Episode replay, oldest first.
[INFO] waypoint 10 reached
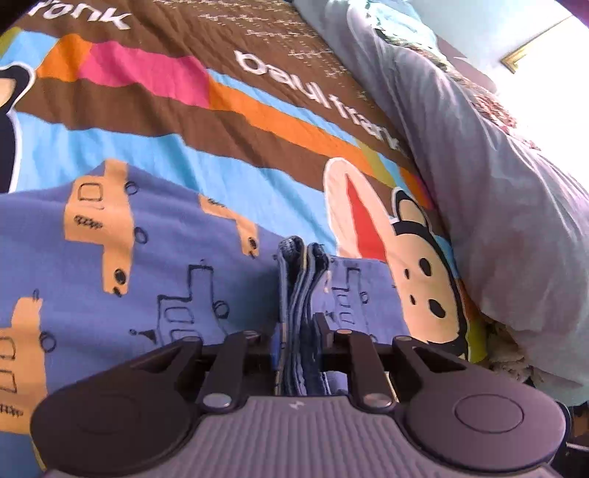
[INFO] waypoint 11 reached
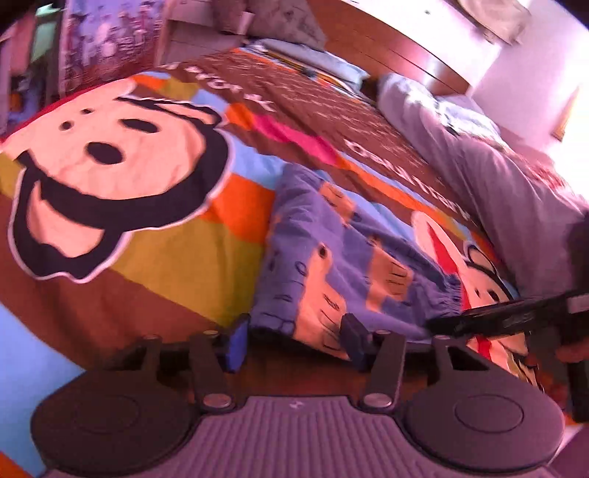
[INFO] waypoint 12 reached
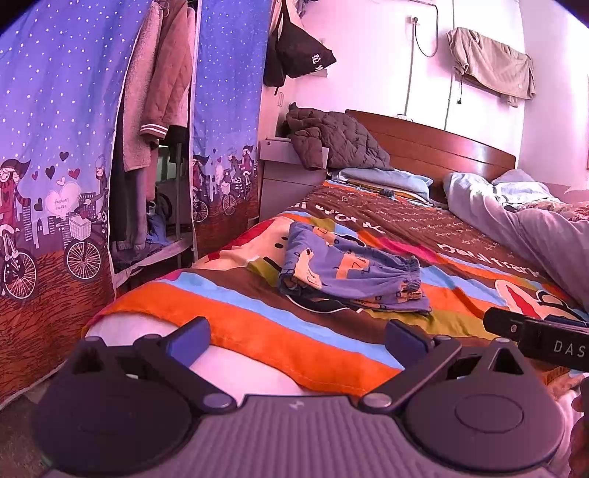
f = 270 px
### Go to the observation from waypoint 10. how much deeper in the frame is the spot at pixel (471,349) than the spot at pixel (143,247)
0.251 meters

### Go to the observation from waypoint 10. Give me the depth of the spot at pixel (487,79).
0.834 meters

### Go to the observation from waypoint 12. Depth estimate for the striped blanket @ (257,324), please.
0.204 meters

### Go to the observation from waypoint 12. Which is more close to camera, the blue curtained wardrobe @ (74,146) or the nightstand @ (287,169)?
the blue curtained wardrobe

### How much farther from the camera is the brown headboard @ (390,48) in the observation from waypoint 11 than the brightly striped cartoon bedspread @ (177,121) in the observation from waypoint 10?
1.146 meters

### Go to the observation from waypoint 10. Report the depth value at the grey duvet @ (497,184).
0.369 meters

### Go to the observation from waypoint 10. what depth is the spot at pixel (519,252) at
0.337 meters

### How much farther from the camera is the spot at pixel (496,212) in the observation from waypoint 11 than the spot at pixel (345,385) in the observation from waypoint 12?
0.380 meters

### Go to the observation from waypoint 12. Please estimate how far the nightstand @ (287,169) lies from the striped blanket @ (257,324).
1.564 meters

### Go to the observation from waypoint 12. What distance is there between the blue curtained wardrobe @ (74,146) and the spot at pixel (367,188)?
1.517 meters

